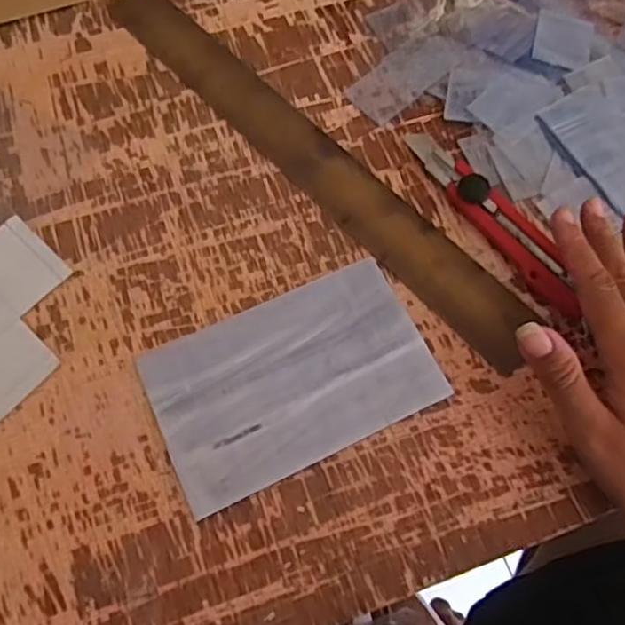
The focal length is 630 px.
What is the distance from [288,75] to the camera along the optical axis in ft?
1.65

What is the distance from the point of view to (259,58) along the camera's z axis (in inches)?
19.92

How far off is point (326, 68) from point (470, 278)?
0.707 ft

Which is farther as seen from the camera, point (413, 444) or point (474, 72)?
point (474, 72)

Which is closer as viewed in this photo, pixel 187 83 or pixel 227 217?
pixel 227 217

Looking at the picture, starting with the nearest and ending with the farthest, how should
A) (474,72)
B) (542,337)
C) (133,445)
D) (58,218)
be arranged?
(542,337)
(133,445)
(58,218)
(474,72)

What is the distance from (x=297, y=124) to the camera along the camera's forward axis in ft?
1.56

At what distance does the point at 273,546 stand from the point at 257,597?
0.089 ft

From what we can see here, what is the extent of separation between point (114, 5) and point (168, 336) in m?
0.32

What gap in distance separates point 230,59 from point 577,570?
0.53 meters

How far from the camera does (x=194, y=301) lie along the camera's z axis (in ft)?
1.39

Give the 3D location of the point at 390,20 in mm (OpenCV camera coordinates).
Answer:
(67, -251, 528)

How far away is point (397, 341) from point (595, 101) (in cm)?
25.3

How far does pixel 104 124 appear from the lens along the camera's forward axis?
47.7cm

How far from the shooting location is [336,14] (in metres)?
0.53

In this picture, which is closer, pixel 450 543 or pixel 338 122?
pixel 450 543

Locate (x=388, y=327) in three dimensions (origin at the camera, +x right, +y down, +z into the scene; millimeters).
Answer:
(49, 9, 416)

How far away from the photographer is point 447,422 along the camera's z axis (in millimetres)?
399

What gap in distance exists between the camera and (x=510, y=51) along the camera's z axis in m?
0.50

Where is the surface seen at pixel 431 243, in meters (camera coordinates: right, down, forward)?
(0.082, -0.048, 0.440)

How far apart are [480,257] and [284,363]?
0.509ft

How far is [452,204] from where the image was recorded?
0.45 metres

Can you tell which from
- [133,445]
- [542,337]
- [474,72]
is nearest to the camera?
[542,337]
